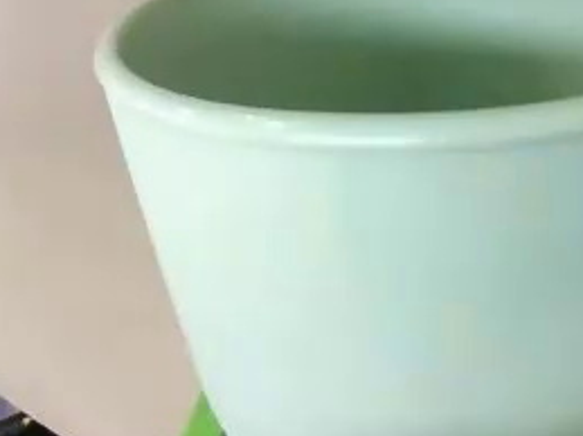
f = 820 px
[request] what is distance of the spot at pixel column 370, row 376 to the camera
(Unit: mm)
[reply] 77 millimetres.
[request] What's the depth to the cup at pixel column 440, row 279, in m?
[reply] 0.068 metres.
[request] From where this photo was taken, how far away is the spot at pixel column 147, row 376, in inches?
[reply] 21.2 inches.
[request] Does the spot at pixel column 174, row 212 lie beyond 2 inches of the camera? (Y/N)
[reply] Y.
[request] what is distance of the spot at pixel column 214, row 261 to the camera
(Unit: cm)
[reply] 7.8 centimetres.
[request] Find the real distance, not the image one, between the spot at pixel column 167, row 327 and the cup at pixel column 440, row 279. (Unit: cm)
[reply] 45.0 centimetres.
